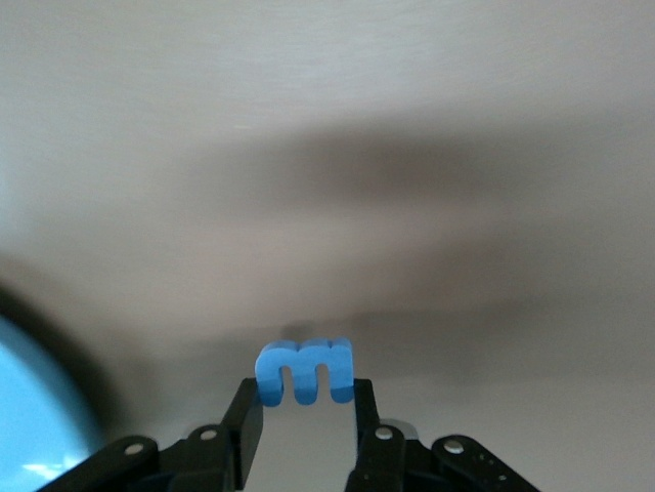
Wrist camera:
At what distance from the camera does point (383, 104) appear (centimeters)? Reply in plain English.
From where the picture was taken, point (383, 104) is about 13.9 cm away.
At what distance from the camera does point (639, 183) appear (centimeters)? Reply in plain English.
From where the picture was taken, point (639, 183) is about 13.9 cm away.
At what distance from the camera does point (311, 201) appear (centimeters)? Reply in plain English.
From where the picture was taken, point (311, 201) is about 15.4 cm away.
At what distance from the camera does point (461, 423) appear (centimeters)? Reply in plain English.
From where the picture was taken, point (461, 423) is about 18.3 cm away.
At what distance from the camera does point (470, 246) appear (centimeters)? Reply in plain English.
From where the picture was taken, point (470, 246) is about 15.3 cm away.
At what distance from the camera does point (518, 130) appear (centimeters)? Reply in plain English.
From where the picture was taken, point (518, 130) is about 13.7 cm away.
